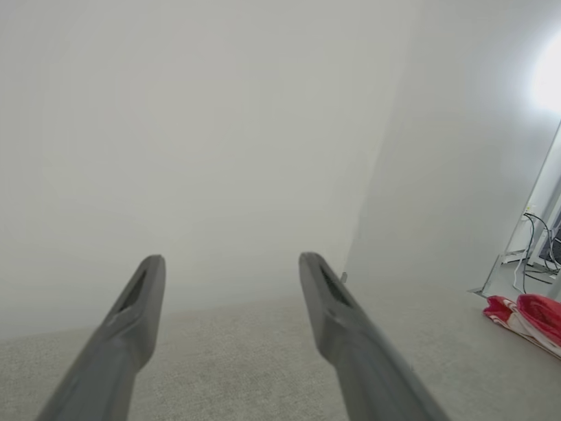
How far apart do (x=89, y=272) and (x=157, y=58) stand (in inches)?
10.82

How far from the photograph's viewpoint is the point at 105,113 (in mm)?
351

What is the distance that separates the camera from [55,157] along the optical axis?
0.334m

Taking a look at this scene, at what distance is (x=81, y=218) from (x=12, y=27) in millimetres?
204

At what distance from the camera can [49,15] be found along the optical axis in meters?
0.284

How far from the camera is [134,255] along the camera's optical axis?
43.2 centimetres

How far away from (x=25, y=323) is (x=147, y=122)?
11.14 inches

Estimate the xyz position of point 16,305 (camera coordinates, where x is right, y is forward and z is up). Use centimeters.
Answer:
(-30.7, 35.3, -11.1)

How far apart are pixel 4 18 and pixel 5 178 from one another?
15.2 cm

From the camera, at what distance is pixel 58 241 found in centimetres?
36.5

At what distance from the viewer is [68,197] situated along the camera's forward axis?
1.173 ft

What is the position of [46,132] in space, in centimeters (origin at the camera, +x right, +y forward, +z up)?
(-24.1, 32.0, 8.1)

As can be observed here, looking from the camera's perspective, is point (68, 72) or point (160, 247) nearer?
point (68, 72)

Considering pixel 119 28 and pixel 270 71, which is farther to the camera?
pixel 270 71

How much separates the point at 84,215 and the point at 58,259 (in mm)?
62

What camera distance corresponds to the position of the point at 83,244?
1.264ft

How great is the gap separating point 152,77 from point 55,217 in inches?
7.66

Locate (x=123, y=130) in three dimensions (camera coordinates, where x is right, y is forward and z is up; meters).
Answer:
(-0.179, 0.371, 0.092)

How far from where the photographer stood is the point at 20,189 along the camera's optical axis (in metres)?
0.324

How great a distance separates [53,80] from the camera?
0.999ft

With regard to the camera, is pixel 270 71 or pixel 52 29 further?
pixel 270 71
